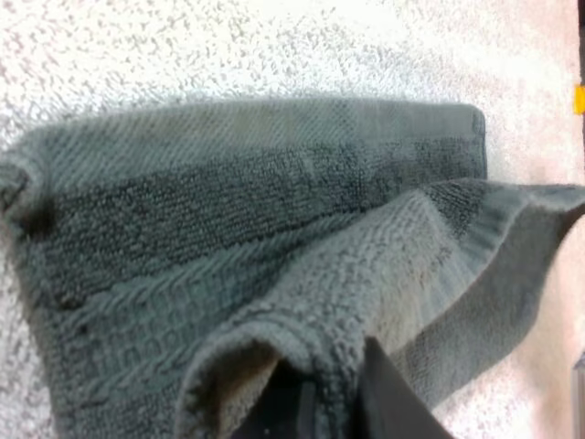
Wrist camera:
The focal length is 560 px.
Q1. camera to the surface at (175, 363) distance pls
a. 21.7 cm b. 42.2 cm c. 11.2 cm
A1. c.

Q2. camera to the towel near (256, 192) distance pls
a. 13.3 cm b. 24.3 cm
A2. a.

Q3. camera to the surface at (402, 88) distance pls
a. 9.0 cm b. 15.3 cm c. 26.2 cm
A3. c.

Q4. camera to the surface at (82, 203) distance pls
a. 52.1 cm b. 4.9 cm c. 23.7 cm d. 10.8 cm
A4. d.

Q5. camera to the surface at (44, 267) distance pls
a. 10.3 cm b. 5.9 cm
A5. a.

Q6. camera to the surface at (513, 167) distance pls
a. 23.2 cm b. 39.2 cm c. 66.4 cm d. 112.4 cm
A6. b.

